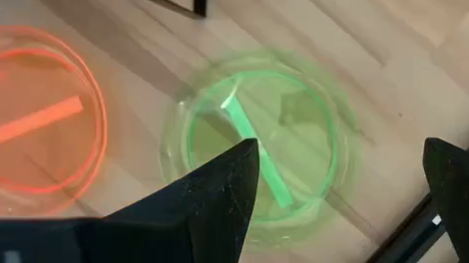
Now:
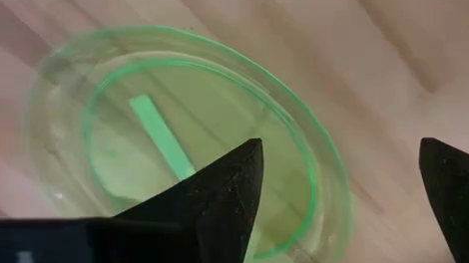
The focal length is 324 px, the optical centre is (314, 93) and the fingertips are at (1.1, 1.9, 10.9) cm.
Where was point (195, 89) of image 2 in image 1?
[264, 88]
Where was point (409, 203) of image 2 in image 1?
[391, 135]
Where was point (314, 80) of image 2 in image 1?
[328, 70]
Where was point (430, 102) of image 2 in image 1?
[384, 71]
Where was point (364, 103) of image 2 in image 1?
[354, 78]
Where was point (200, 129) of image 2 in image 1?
[266, 114]
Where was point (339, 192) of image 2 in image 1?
[350, 137]
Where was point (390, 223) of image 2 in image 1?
[381, 152]
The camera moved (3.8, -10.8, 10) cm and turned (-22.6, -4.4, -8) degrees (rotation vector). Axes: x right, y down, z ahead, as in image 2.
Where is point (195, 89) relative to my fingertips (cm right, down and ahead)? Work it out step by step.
Same point in image 1: (264, 88)
Lens distortion: small
With the camera's turn undone = (264, 88) rotated by (22.6, 4.4, 8) degrees = (297, -53)
Shift in y = -53 - 89 = -142 px
Pixels from centre = -53 - 93 = -146 px
Depth = (focal length * move down - pixels from centre * move ahead) / shift = (324 * (-10.8) - (-146) * 10) / (-142) = (-3499.2 - (-1460)) / (-142) = -2039.2 / (-142) = 14.4 cm
Right of the camera = (x - centre x) * depth / focal length = (195 - 314) * 14.4 / 324 = -5.3 cm
Down from the camera = (y - centre y) * depth / focal length = (89 - 93) * 14.4 / 324 = -0.2 cm
Offset = (right, down, depth) - fingertips = (-5.3, -0.2, 14.4) - (1.1, 1.9, 10.9) = (-6.4, -2.1, 3.5) cm
Would closing now pinch that exact spot? no
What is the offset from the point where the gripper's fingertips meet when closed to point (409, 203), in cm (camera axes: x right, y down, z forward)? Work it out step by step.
Same point in image 1: (391, 135)
Lens distortion: small
With the camera's turn undone = (391, 135) rotated by (22.6, 4.4, 8) degrees = (422, 18)
Shift in y = 18 - 203 = -185 px
Pixels from centre = 18 - 93 = -75 px
Depth = (focal length * move down - pixels from centre * move ahead) / shift = (324 * (-10.8) - (-75) * 10) / (-185) = (-3499.2 - (-750)) / (-185) = -2749.2 / (-185) = 14.9 cm
Right of the camera = (x - centre x) * depth / focal length = (409 - 314) * 14.9 / 324 = 4.4 cm
Down from the camera = (y - centre y) * depth / focal length = (203 - 93) * 14.9 / 324 = 5.1 cm
Offset = (right, down, depth) - fingertips = (4.4, 5.1, 14.9) - (1.1, 1.9, 10.9) = (3.3, 3.2, 4.0) cm
Would closing now pinch that exact spot? no
